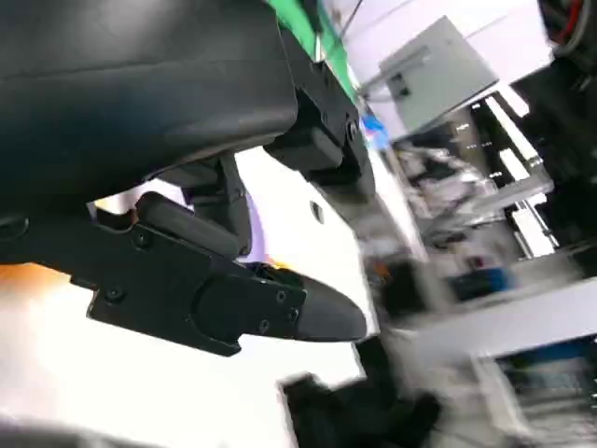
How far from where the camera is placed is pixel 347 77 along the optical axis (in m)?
1.455

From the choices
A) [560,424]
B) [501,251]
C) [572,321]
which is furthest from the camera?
[501,251]

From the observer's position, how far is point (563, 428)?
3902mm

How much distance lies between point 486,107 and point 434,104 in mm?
4371

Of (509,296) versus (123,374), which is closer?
(123,374)

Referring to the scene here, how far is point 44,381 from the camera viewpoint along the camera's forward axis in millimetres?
216

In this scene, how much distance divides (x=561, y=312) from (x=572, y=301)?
10.9cm

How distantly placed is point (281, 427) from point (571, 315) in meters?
3.062

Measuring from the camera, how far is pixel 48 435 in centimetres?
20.6

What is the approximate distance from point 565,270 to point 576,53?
9.094 feet

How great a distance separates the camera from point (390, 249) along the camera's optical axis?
2748 millimetres

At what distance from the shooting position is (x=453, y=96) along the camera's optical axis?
4.524 ft

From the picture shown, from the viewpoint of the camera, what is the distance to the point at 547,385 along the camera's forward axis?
13.293 feet

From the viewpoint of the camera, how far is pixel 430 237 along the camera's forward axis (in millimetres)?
2604

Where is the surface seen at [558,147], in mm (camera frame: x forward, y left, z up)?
(4537, -3181, 984)

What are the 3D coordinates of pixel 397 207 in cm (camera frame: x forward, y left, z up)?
(147.7, -37.8, 7.2)

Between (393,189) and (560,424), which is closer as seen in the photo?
(393,189)

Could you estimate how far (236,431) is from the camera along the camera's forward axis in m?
0.331

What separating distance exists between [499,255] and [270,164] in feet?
15.923

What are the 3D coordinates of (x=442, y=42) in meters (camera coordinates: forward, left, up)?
(1.513, -0.578, 0.763)

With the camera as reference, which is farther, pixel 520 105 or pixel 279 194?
pixel 520 105

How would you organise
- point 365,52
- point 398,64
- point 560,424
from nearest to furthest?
point 398,64, point 365,52, point 560,424

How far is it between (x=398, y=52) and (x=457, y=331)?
2.310 m
